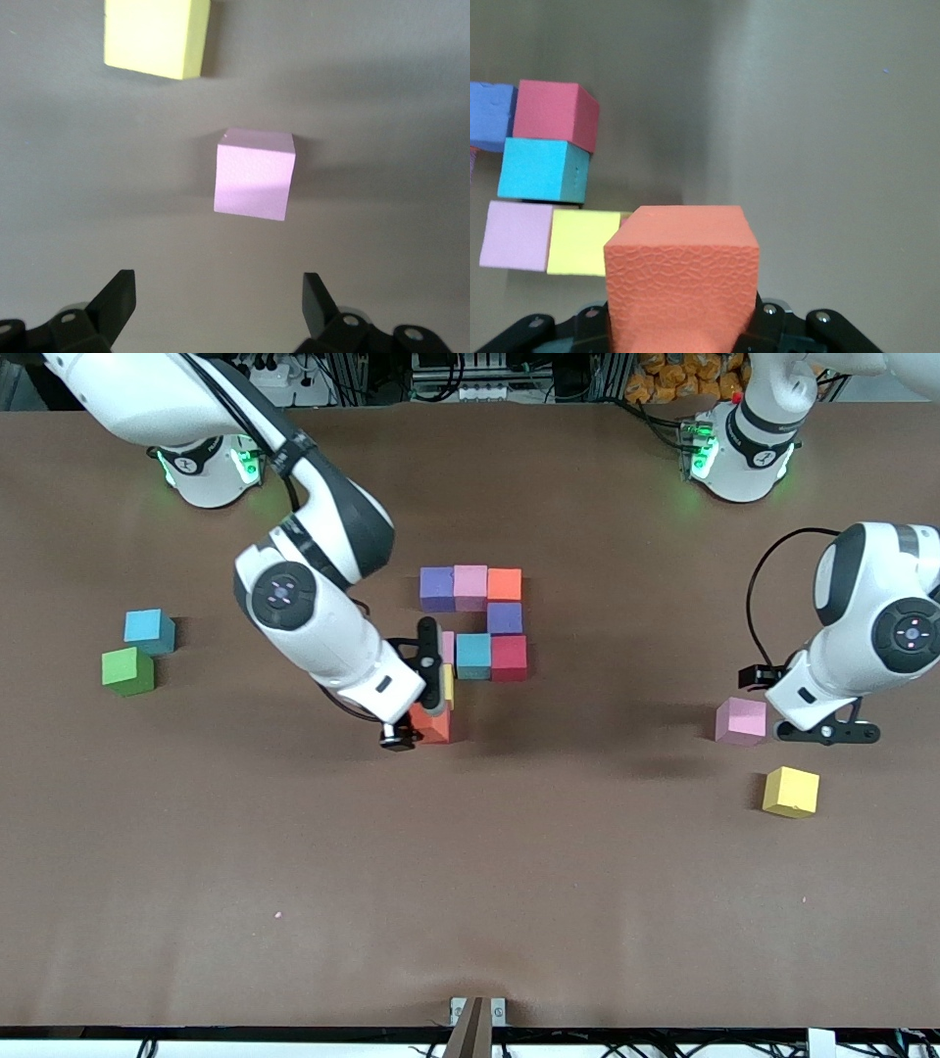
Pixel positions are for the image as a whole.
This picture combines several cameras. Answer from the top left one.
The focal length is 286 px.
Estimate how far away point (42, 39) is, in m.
0.263
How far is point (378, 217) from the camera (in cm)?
29.4
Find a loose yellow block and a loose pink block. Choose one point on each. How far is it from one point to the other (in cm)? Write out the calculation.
Loose yellow block: at (154, 37), depth: about 19.7 cm
Loose pink block: at (255, 184), depth: about 22.8 cm
Gap in the image plane: about 12.5 cm
Depth gap = 22.8 - 19.7 = 3.1 cm
Distance = sqrt(gap in the image plane^2 + depth gap^2) = sqrt(12.5^2 + 3.1^2) = 12.9 cm
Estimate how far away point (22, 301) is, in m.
0.400
